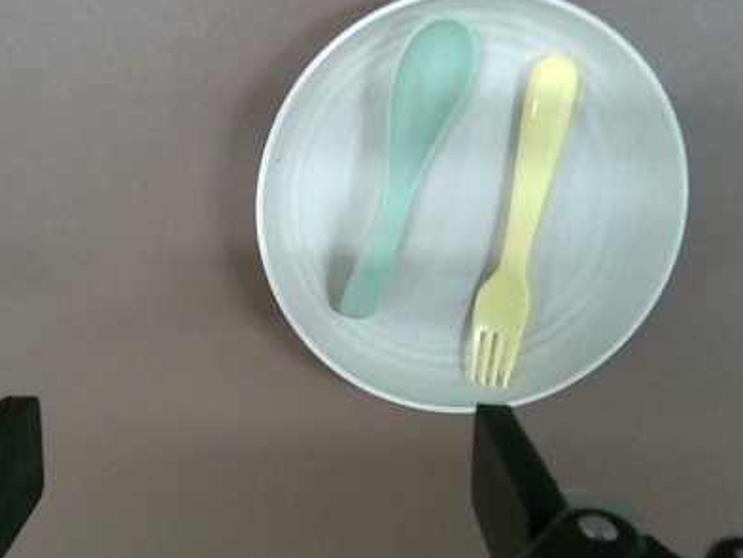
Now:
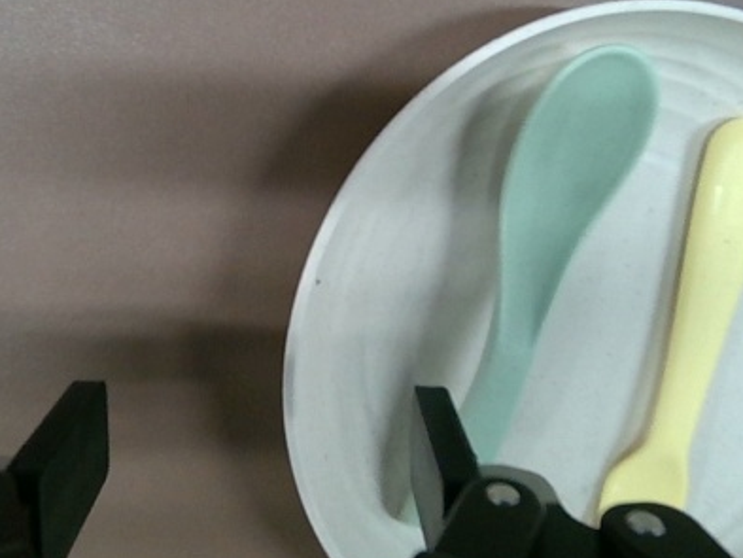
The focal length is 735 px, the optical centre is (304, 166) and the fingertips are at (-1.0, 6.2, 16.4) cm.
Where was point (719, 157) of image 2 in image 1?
[536, 82]
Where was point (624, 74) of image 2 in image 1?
[454, 33]
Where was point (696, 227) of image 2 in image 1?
[523, 126]
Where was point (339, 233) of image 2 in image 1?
[286, 132]
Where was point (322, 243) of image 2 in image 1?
[273, 136]
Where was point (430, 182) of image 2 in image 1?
[345, 103]
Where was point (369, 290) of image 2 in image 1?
[313, 168]
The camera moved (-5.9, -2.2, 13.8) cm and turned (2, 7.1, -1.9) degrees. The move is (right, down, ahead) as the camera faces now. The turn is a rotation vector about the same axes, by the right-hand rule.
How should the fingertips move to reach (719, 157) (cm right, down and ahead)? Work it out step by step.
Same point in image 1: (536, 82)
Lens distortion: small
Corrected for the turn = (536, 82) rotated by (-2, -7.1, 1.9) degrees = (441, 116)
Parallax in x = 441 − 719 = -278 px
Pixels from centre = 441 − 304 = 137 px
Depth = (focal length × move right − pixels from centre × move ahead) ÷ parallax = (735 × (-5.9) − 137 × 13.8) ÷ (-278) = (-4336.5 − 1890.6) ÷ (-278) = -6227.1 ÷ (-278) = 22.4 cm
Right of the camera ≈ 12.8 cm
Down from the camera ≈ -0.3 cm
From the fingertips = (right, down, depth) − fingertips = (12.8, -0.3, 22.4) − (-1.0, 6.2, 16.4) = (13.8, -6.5, 6.0) cm
Would the fingertips close on that exact spot? no
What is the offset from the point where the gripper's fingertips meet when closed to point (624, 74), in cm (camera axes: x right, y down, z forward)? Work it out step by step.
Same point in image 1: (454, 33)
Lens distortion: small
Corrected for the turn = (454, 33) rotated by (-2, -7.1, 1.9) degrees = (364, 65)
Parallax in x = 364 − 624 = -260 px
Pixels from centre = 364 − 304 = 60 px
Depth = (focal length × move right − pixels from centre × move ahead) ÷ parallax = (735 × (-5.9) − 60 × 13.8) ÷ (-260) = (-4336.5 − 828) ÷ (-260) = -5164.5 ÷ (-260) = 19.9 cm
Right of the camera = (x − centre x) × depth ÷ focal length = (624 − 304) × 19.9 ÷ 735 = 8.7 cm
Down from the camera = (y − centre y) × depth ÷ focal length = (74 − 166) × 19.9 ÷ 735 = -2.5 cm
From the fingertips = (right, down, depth) − fingertips = (8.7, -2.5, 19.9) − (-1.0, 6.2, 16.4) = (9.7, -8.7, 3.5) cm
Would the fingertips close on that exact spot? no
